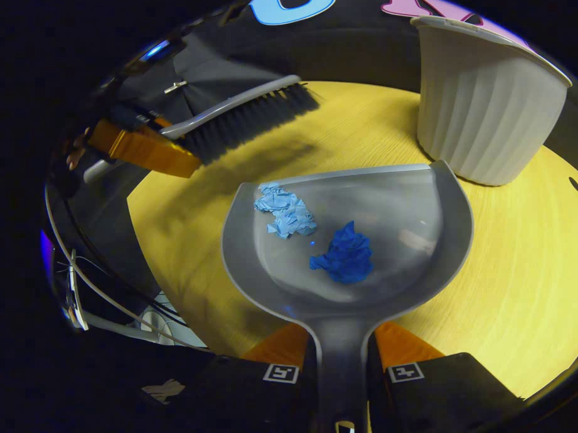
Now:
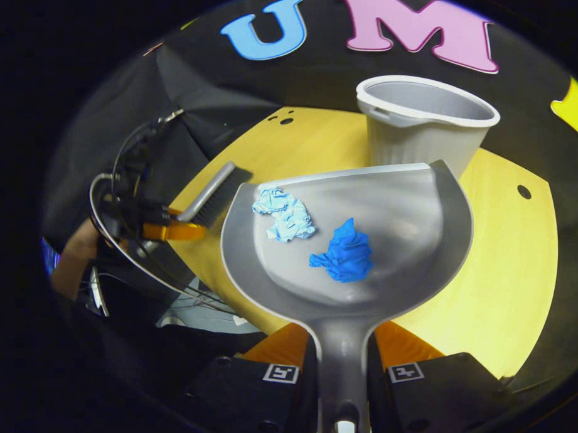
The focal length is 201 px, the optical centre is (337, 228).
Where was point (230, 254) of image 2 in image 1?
moved
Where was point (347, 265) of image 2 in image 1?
moved
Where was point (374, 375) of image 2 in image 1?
on the gripper
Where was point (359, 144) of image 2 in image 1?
[392, 110]
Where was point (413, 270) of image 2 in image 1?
moved
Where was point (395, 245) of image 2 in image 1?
moved
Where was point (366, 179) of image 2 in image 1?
moved
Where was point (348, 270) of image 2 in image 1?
moved
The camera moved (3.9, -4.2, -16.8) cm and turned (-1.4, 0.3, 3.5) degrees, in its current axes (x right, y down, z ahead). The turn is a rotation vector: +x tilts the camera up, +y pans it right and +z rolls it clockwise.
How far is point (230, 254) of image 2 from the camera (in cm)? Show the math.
Same point in image 1: it moved, so can't triangulate
Estimated depth ≈ 14.5 cm
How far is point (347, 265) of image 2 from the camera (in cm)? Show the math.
Same point in image 1: it moved, so can't triangulate
Estimated depth ≈ 15.7 cm
